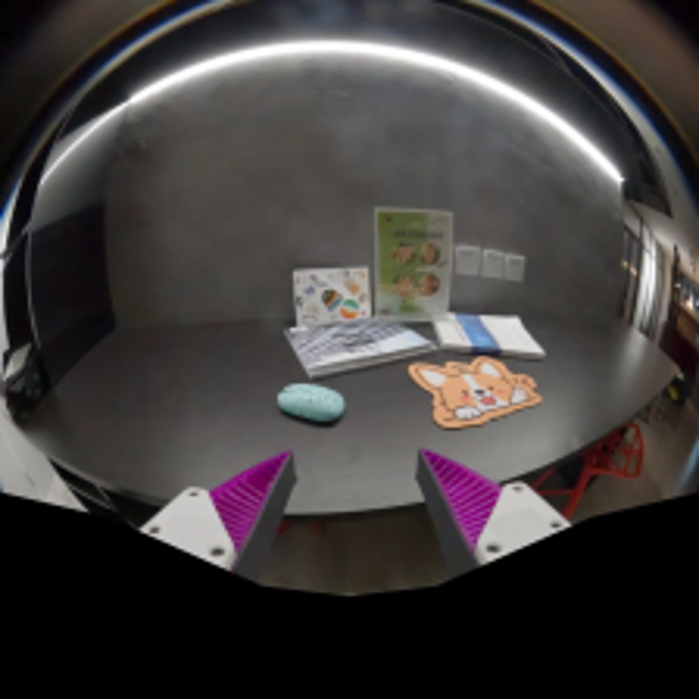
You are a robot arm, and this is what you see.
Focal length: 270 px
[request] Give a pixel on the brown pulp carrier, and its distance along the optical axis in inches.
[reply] I can't tell, because I don't see any brown pulp carrier.
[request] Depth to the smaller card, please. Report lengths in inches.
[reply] roughly 28.7 inches
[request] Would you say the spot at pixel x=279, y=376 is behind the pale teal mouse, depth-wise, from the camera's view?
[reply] yes
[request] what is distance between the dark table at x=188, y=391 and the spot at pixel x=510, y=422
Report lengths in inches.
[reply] roughly 22.6 inches
